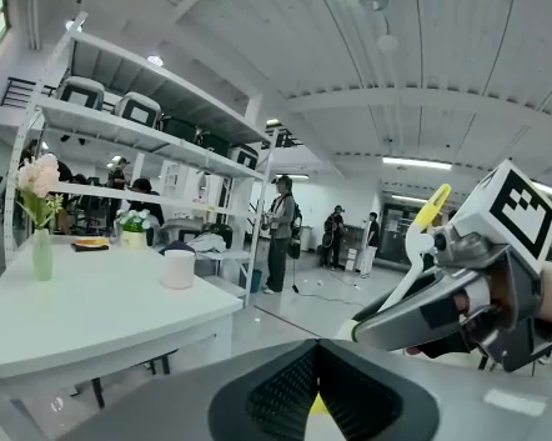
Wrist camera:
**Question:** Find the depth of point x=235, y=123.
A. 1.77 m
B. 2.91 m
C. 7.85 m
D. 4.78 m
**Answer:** A

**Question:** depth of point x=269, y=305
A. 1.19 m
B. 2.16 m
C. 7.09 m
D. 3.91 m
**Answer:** B

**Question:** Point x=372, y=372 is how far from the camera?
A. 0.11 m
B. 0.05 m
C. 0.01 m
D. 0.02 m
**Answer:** B

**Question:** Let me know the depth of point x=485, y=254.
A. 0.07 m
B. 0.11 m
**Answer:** A

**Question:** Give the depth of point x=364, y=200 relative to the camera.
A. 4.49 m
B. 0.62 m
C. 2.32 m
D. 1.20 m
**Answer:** A

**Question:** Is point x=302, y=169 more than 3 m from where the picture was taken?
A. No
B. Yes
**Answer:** B

